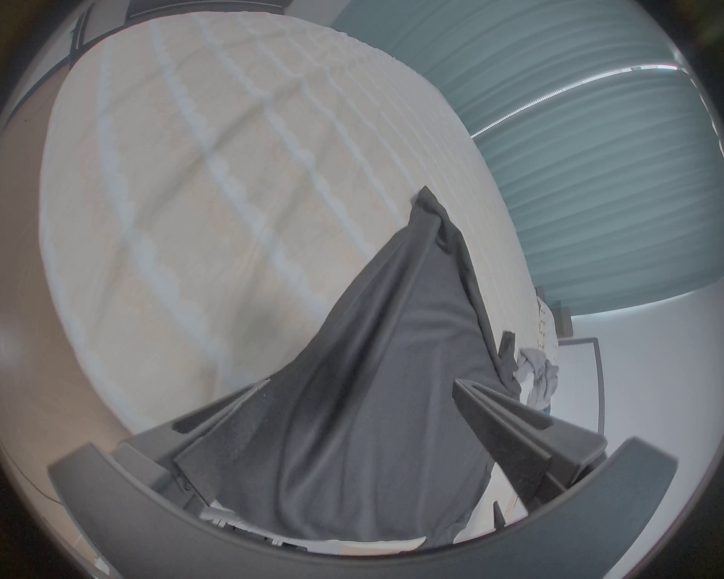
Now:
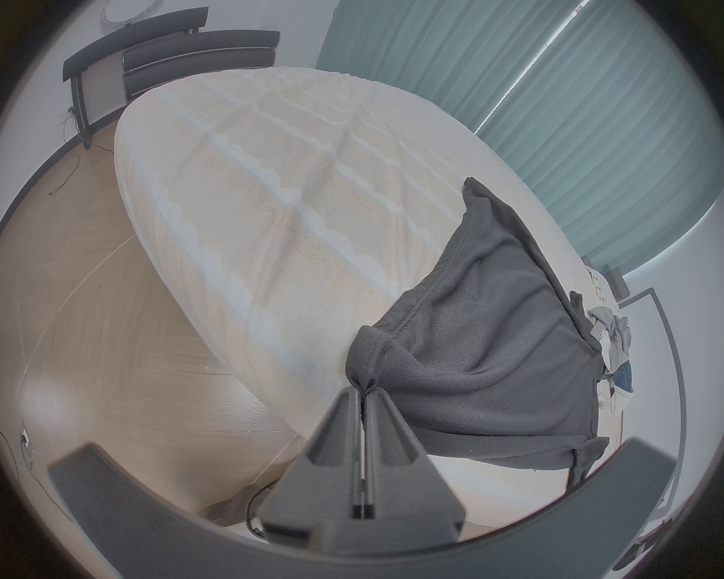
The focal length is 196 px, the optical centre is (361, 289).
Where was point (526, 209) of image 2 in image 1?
[490, 233]
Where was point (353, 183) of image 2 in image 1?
[219, 188]
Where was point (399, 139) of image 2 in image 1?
[345, 121]
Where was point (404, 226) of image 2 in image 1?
[263, 258]
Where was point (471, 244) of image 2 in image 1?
[361, 289]
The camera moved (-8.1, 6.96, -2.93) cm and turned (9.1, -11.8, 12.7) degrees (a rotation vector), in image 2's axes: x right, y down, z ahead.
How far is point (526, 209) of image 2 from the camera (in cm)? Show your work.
Same point in image 1: (490, 233)
Lens distortion: too large to triangulate
Depth by eye: about 46.6 cm
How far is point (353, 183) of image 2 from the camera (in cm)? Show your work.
Same point in image 1: (219, 188)
Lens distortion: too large to triangulate
Depth by eye: about 17.2 cm
